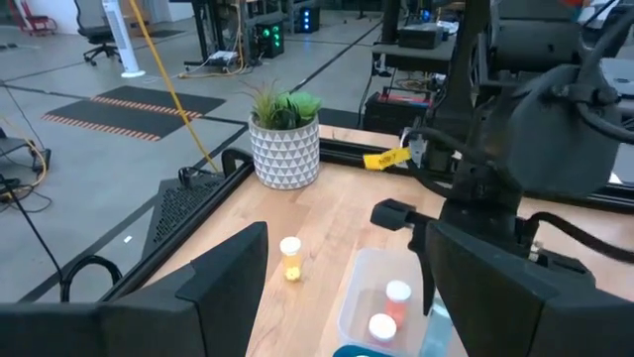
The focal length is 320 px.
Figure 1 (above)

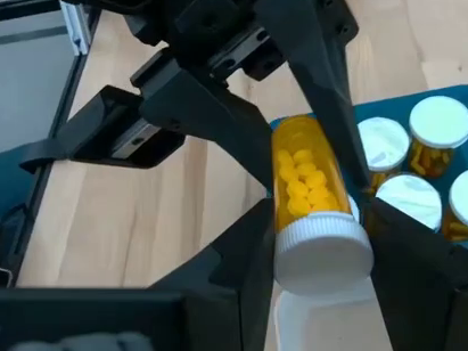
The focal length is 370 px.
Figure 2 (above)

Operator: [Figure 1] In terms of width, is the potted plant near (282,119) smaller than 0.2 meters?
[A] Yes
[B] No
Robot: A
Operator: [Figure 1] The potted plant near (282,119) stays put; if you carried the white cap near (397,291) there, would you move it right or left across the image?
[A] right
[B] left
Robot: B
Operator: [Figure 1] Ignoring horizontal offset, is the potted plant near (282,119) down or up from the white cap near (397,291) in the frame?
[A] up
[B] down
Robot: A
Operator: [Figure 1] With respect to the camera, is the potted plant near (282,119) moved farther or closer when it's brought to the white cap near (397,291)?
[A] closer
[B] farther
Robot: A
